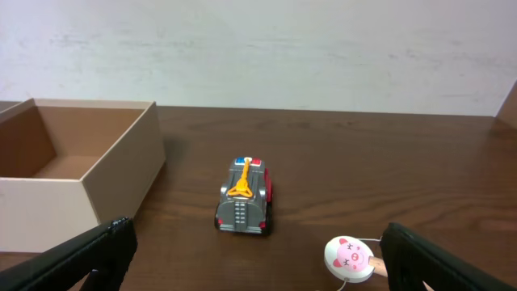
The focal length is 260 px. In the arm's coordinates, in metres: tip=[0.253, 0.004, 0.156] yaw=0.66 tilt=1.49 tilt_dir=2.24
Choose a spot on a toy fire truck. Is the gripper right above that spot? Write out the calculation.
Toy fire truck: at (245, 206)
Where the gripper would land: below the image
Error right in the image ~ -0.016 m
Error up in the image ~ 0.144 m
Image right, in the arm's axes = (cos(yaw), sin(yaw)) = (cos(0.66), sin(0.66)) = (0.790, 0.613)
Image up, in the arm's axes = (-sin(yaw), cos(yaw)) = (-0.613, 0.790)
Move = error right * image right + error up * image up = -0.016 * (0.790, 0.613) + 0.144 * (-0.613, 0.790) = (-0.101, 0.104) m
New position = tip + move = (0.253, 0.004) + (-0.101, 0.104) = (0.152, 0.108) m
Distance to move = sqrt((-0.101)**2 + 0.104**2) = 0.145 m
Lined up (within 0.02 m)? 0.145 >= 0.02, so no
